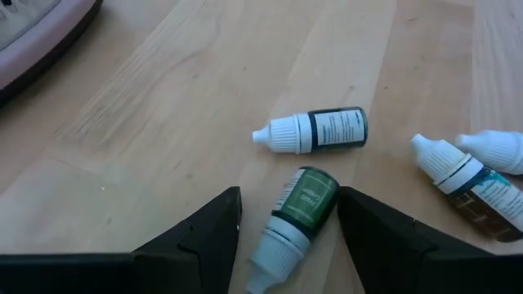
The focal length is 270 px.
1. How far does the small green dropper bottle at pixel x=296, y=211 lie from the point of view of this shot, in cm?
9.5
